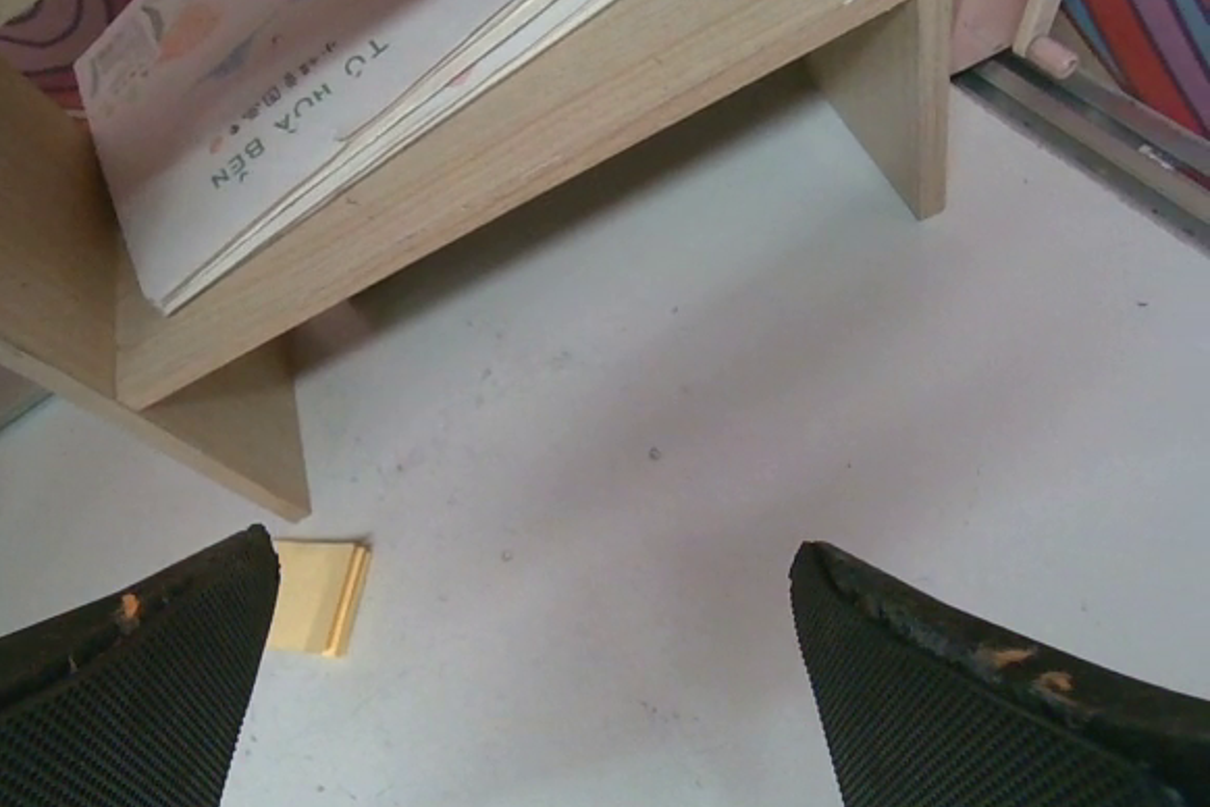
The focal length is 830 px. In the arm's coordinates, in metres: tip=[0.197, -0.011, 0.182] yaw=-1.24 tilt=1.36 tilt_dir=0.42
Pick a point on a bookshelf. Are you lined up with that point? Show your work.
Bookshelf: at (1, 252)
Spot straight below the gripper: (726, 714)
Gap right in the picture ≈ -0.206 m
Gap up in the picture ≈ 0.139 m
Picture right, in the arm's axes = (cos(yaw), sin(yaw)) = (cos(-1.24), sin(-1.24)) = (0.325, -0.946)
Picture up, in the arm's axes = (-sin(yaw), cos(yaw)) = (0.946, 0.325)
Move = gap right × picture right + gap up × picture up = -0.206 × (0.325, -0.946) + 0.139 × (0.946, 0.325) = (0.065, 0.240) m
Goal = tip + move = (0.197, -0.011) + (0.065, 0.240) = (0.262, 0.229) m
Distance to move = √(0.065² + 0.240²) = 0.249 m
Lined up (within 0.02 m)? 0.249 ≥ 0.02, so no
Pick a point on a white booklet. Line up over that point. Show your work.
White booklet: at (260, 77)
Spot straight below the gripper: (726, 714)
Gap right in the picture ≈ -0.133 m
Gap up in the picture ≈ 0.225 m
Picture right, in the arm's axes = (cos(yaw), sin(yaw)) = (cos(-1.24), sin(-1.24)) = (0.325, -0.946)
Picture up, in the arm's axes = (-sin(yaw), cos(yaw)) = (0.946, 0.325)
Move = gap right × picture right + gap up × picture up = -0.133 × (0.325, -0.946) + 0.225 × (0.946, 0.325) = (0.170, 0.199) m
Goal = tip + move = (0.197, -0.011) + (0.170, 0.199) = (0.367, 0.188) m
Distance to move = √(0.170² + 0.199²) = 0.262 m
Already lined up (within 0.02 m)? 0.262 ≥ 0.02, so no
